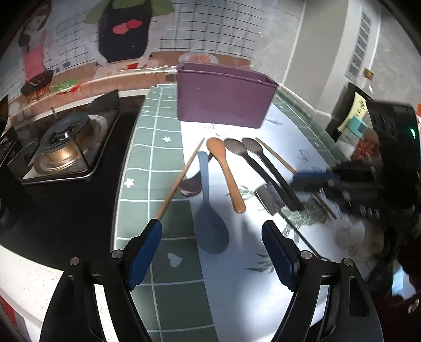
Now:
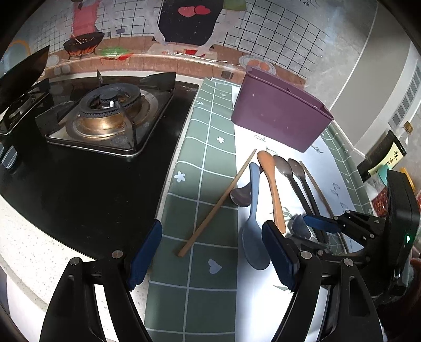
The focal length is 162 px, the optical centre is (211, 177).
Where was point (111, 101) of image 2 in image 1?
[65, 133]
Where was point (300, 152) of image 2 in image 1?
[255, 129]
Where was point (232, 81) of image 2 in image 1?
hidden
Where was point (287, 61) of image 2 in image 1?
[226, 46]
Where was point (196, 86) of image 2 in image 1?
[143, 96]
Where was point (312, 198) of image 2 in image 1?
[274, 170]
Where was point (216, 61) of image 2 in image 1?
[158, 68]
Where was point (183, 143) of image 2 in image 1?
[131, 152]
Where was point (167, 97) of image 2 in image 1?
[115, 115]
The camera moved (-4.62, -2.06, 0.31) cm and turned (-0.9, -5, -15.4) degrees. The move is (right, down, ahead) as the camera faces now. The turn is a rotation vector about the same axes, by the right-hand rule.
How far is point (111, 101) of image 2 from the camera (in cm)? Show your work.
In image 1: (65, 133)
Lens distortion: too large to triangulate
Estimated depth: about 20.8 cm
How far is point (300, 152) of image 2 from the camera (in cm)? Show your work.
In image 1: (255, 129)
Lens distortion: too large to triangulate
Estimated depth: about 30.9 cm
